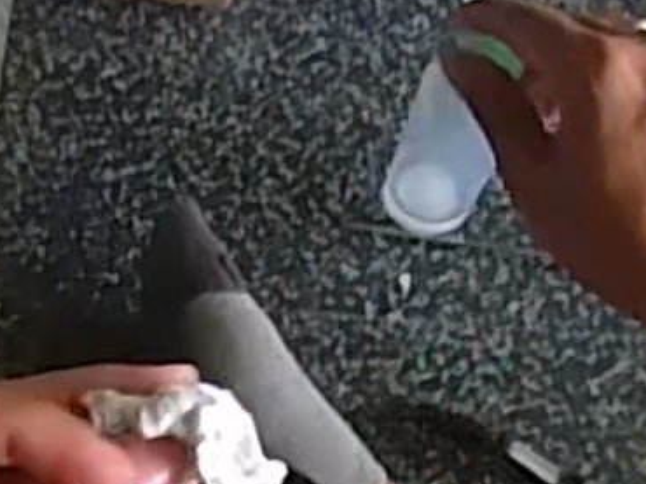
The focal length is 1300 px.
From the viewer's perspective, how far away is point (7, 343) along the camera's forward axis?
1.947ft

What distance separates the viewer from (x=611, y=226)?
17.74 inches

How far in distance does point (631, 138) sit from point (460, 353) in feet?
0.64

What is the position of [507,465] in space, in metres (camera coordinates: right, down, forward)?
(0.081, 0.099, 0.588)

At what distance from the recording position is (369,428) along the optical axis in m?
0.60

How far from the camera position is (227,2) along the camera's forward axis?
0.67m

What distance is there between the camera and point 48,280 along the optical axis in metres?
0.61

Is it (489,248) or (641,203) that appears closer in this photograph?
(641,203)

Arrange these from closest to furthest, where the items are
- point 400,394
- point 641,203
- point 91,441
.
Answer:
point 91,441, point 641,203, point 400,394

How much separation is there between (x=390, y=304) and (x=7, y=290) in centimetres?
18.0

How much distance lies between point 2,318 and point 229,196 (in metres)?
0.12

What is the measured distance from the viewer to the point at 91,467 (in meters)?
0.25

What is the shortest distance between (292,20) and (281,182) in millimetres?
94

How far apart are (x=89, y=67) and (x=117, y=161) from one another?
56 mm

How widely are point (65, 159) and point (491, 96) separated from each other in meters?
0.23

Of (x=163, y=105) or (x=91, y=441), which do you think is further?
(x=163, y=105)

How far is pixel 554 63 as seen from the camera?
464mm

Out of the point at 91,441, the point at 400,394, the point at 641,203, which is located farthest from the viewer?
the point at 400,394

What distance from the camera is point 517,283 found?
0.63 m

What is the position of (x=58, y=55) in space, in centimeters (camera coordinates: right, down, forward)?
(-13.4, -9.5, 65.1)

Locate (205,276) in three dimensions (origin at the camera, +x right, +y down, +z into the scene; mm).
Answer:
(-49, 14, 536)

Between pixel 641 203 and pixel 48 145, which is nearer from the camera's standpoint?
pixel 641 203

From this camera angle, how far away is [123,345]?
0.60m
